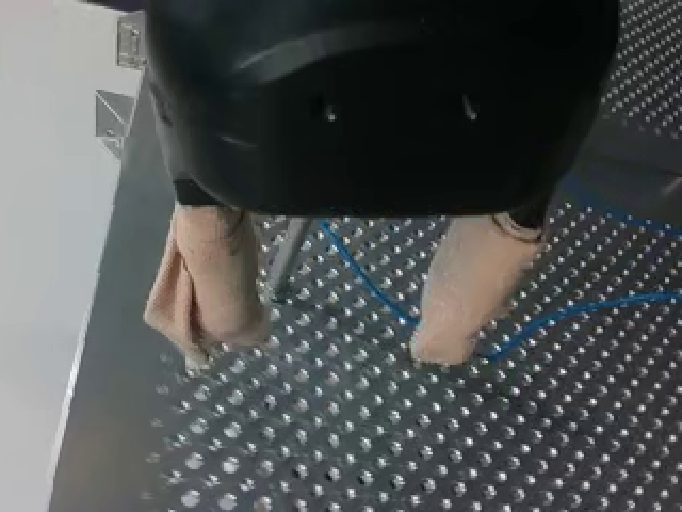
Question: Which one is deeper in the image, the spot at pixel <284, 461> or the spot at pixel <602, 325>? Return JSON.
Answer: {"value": "spot at pixel <602, 325>"}

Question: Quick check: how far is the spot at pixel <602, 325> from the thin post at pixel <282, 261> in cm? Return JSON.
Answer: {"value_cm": 26.3}

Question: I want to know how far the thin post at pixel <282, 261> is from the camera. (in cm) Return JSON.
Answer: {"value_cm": 40.0}

